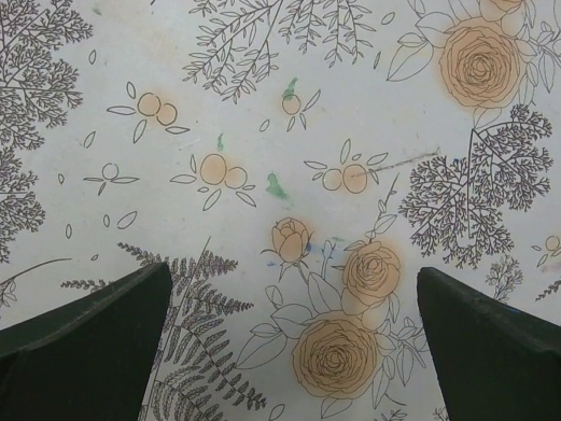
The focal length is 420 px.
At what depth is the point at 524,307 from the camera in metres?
0.194

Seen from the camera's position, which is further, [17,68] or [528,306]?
[528,306]

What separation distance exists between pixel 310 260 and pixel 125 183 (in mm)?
84

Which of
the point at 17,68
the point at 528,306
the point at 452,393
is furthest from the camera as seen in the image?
the point at 528,306

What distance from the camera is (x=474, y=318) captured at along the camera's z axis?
101 millimetres

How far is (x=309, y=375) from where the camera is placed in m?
0.185

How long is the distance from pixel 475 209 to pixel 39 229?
0.188m

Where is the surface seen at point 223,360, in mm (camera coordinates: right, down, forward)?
(-25, 65, 181)

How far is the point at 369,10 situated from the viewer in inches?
7.21

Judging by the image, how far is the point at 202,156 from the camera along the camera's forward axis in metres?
0.178

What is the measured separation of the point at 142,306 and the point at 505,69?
183mm

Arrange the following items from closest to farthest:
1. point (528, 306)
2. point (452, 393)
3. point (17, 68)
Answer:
point (452, 393)
point (17, 68)
point (528, 306)

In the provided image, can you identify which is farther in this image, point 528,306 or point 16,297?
point 528,306

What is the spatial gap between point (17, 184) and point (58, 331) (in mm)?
111

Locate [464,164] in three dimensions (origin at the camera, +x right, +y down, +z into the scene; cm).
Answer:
(8.4, -2.1, 18.9)

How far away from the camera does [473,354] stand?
10.2cm

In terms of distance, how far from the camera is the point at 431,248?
18.9 cm

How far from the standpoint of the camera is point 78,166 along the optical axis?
0.174m

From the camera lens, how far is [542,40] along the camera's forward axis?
19.1 centimetres

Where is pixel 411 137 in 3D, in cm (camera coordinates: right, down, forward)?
(5.9, -3.2, 18.7)

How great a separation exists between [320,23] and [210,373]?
157 millimetres

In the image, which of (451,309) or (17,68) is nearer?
(451,309)

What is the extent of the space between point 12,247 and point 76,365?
0.352ft
